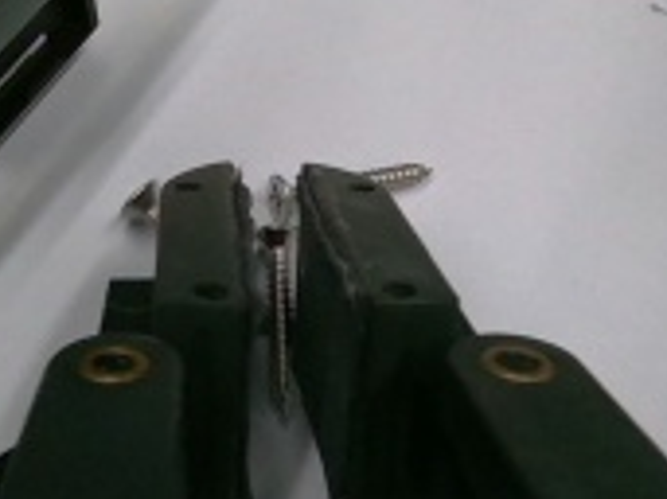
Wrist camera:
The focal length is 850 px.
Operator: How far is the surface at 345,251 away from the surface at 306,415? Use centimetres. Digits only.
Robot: 2.6
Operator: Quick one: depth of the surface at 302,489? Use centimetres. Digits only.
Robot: 10.5
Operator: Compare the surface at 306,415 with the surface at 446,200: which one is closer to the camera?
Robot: surface at 306,415
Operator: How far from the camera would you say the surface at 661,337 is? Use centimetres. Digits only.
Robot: 12.5
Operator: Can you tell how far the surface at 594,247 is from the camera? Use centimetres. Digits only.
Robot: 13.0
